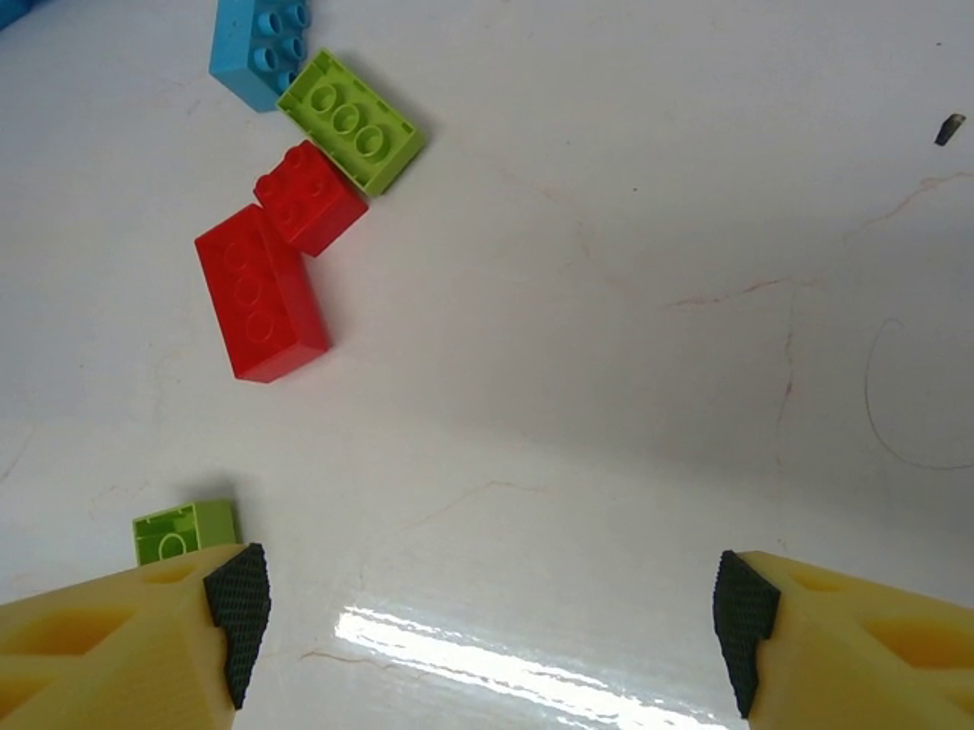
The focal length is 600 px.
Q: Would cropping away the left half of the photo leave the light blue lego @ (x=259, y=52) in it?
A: No.
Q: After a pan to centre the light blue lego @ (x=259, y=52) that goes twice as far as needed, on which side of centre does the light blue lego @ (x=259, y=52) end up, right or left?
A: Right.
